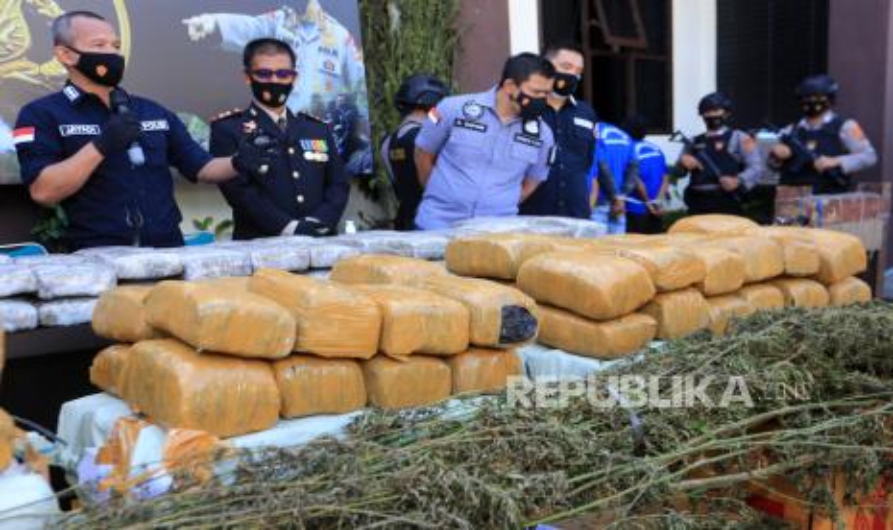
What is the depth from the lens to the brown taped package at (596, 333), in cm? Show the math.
Opposite edges: (539, 329), (654, 338)
Real span across the line of sight: about 34.1 cm
Span in the image = sqrt((654 - 539)^2 + (338 - 329)^2) = 115 px
Focal length: about 820 px
Depth = focal length * real span / span in the image = 820 * 34.1 / 115 = 243.1 cm
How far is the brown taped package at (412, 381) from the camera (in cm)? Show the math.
Opposite edges: (365, 381), (452, 380)
Real span across the line of sight: about 20.6 cm
Span in the image = sqrt((452 - 365)^2 + (381 - 380)^2) = 87 px
Depth = focal length * real span / span in the image = 820 * 20.6 / 87 = 194.2 cm
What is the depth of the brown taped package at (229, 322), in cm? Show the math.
Opposite edges: (144, 303), (296, 325)
Real span across the line of sight: about 32.0 cm
Span in the image = sqrt((296 - 144)^2 + (325 - 303)^2) = 154 px
Depth = focal length * real span / span in the image = 820 * 32.0 / 154 = 170.4 cm
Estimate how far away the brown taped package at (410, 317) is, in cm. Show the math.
Opposite edges: (352, 287), (469, 344)
Real span across the line of sight: about 31.1 cm
Span in the image = sqrt((469 - 352)^2 + (344 - 287)^2) = 130 px
Depth = focal length * real span / span in the image = 820 * 31.1 / 130 = 196.2 cm
